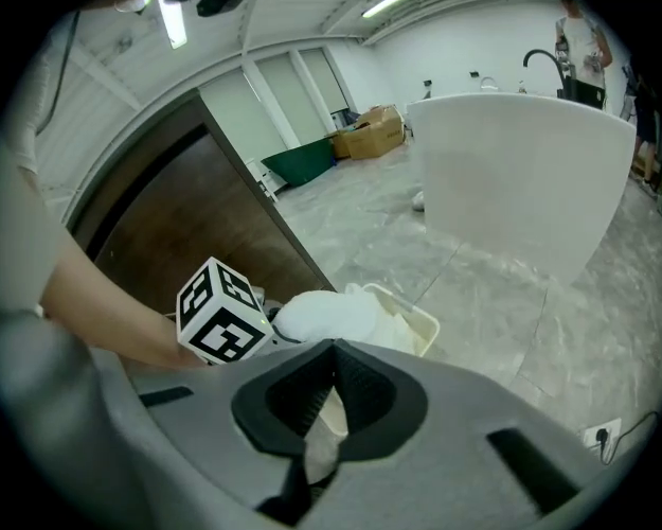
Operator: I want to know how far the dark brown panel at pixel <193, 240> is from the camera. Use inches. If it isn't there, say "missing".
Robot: 10.3 in
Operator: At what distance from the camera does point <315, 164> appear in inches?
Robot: 94.6 in
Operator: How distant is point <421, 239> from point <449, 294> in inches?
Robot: 12.7 in
